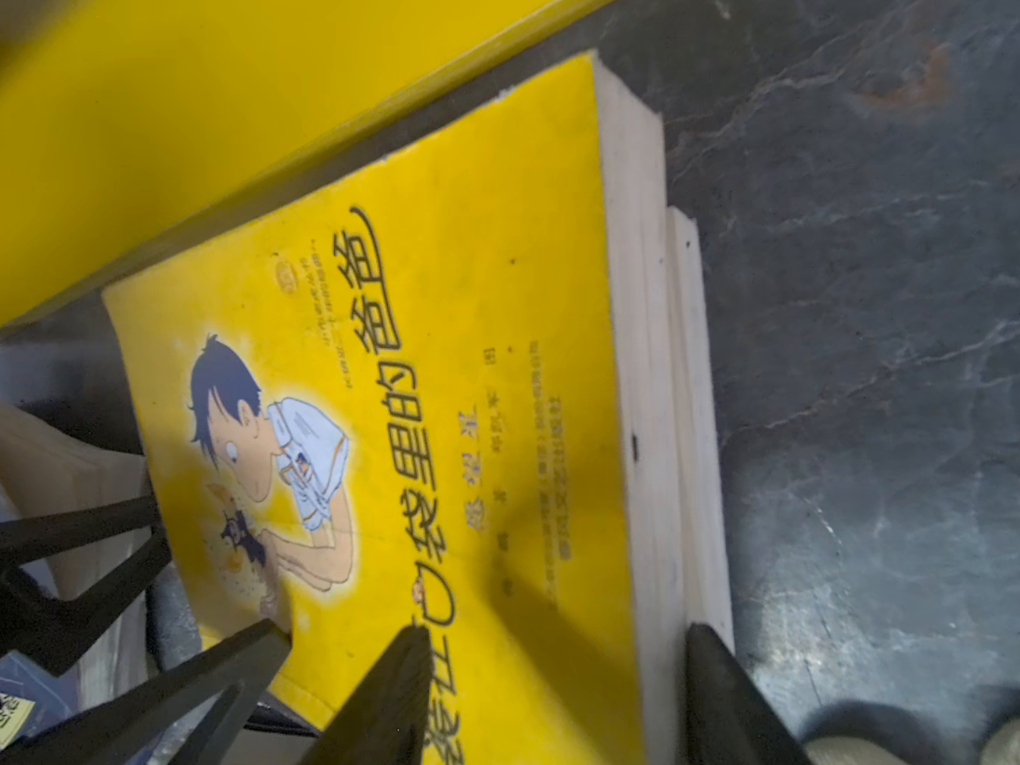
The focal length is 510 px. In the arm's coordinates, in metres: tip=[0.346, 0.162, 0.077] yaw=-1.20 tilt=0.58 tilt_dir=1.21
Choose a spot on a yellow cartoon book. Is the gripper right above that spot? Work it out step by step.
Yellow cartoon book: pixel (420, 365)
Where the gripper would land: (543, 657)
Gap right in the picture: about -0.025 m
Gap up in the picture: about 0.049 m
Picture right, in the arm's axes = (cos(yaw), sin(yaw)) = (cos(-1.20), sin(-1.20)) = (0.362, -0.932)
Picture up, in the arm's axes = (-sin(yaw), cos(yaw)) = (0.932, 0.362)
Move = gap right * picture right + gap up * picture up = -0.025 * (0.362, -0.932) + 0.049 * (0.932, 0.362) = (0.037, 0.041) m
New position = tip + move = (0.346, 0.162) + (0.037, 0.041) = (0.383, 0.203) m
Distance to move = sqrt(0.037^2 + 0.041^2) = 0.055 m
Lined up (within 0.02 m)? 0.055 >= 0.02, so no
